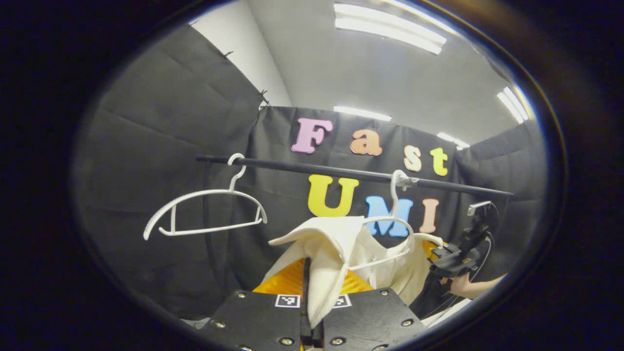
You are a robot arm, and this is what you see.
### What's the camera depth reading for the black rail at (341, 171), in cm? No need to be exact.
In this image, the depth of the black rail at (341, 171) is roughly 28 centimeters.

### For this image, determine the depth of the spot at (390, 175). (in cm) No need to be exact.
The distance between the lens and the spot at (390, 175) is 26 centimeters.

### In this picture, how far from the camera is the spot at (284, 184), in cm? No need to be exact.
The distance from the camera to the spot at (284, 184) is 91 centimeters.

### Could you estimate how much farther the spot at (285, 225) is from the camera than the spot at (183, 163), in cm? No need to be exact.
The depth offset of the spot at (285, 225) relative to the spot at (183, 163) is 25 centimeters.

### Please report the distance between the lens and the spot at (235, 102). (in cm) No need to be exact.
The scene depth at the spot at (235, 102) is 89 centimeters.

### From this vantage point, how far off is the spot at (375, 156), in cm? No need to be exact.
The spot at (375, 156) appears at a camera distance of 87 centimeters.

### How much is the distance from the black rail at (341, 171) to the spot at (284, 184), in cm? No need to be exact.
Measured point to point, the black rail at (341, 171) and the spot at (284, 184) are 67 centimeters apart.

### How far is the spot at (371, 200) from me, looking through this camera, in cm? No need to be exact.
From where the picture was taken, the spot at (371, 200) is about 84 centimeters away.

